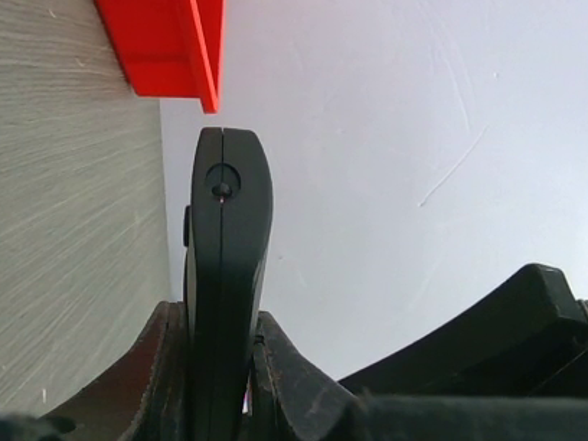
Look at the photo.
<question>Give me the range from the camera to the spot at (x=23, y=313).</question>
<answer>293 mm</answer>
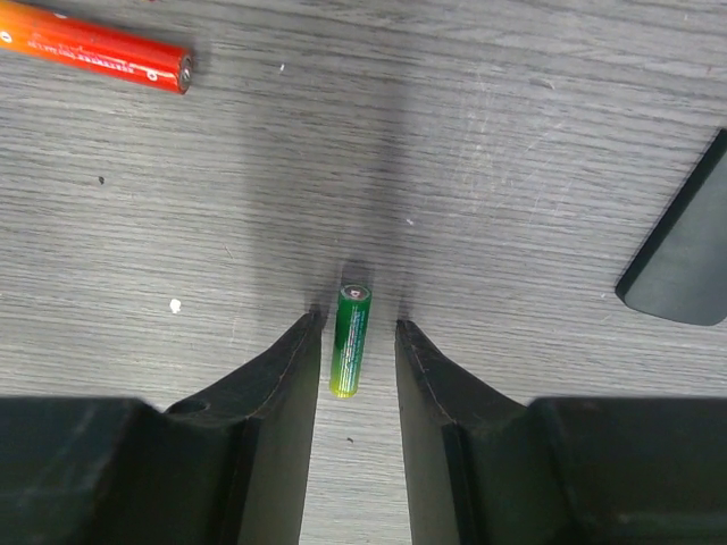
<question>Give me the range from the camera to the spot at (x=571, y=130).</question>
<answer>116 mm</answer>
